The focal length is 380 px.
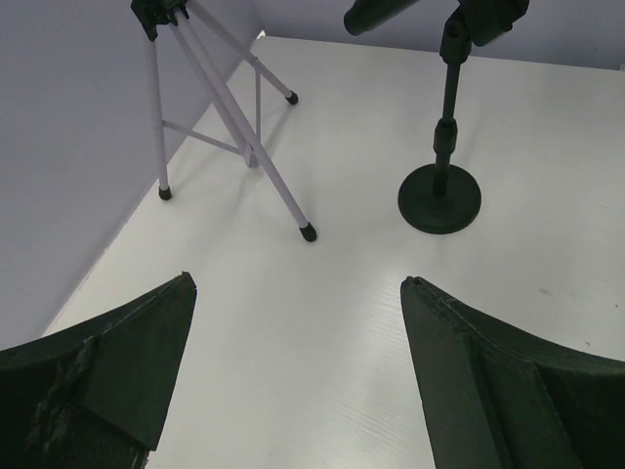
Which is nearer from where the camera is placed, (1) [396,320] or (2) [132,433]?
(2) [132,433]

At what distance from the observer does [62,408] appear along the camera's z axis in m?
0.072

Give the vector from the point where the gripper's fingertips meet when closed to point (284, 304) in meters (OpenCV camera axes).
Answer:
(-0.034, 0.068, 0.357)

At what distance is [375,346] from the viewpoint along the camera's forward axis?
1.495 feet

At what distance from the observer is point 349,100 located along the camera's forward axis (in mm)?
661

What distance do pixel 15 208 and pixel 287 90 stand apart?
434 mm

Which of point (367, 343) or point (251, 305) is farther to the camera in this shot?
point (251, 305)

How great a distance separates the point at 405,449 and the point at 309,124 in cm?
50.0

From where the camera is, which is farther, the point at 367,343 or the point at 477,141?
the point at 477,141

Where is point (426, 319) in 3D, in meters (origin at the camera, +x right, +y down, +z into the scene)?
(0.035, 0.025, 0.119)

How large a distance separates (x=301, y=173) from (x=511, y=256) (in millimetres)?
323

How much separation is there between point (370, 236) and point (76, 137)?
0.437 meters

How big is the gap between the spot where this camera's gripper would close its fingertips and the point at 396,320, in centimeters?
34.2

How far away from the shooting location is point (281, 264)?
53.6 centimetres

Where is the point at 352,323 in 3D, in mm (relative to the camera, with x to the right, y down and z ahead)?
(46, 105, 475)

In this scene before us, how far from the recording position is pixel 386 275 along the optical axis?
0.496m

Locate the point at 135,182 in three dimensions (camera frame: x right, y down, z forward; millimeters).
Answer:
(-303, -96, 640)

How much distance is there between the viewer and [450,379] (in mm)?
98

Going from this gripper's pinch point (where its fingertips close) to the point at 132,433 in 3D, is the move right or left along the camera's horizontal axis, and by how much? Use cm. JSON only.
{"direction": "left", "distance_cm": 4.2}

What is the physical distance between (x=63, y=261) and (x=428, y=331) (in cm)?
60.8

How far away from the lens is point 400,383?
430mm

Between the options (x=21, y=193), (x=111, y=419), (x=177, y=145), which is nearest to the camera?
(x=111, y=419)

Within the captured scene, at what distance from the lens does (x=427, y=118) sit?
1.982 feet

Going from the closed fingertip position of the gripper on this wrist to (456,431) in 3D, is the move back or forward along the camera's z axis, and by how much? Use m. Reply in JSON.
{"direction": "back", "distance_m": 0.054}

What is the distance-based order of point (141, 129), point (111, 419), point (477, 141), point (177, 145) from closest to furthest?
point (111, 419) → point (477, 141) → point (141, 129) → point (177, 145)

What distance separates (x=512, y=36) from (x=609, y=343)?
1.616 feet

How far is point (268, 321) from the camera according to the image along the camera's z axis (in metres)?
0.500
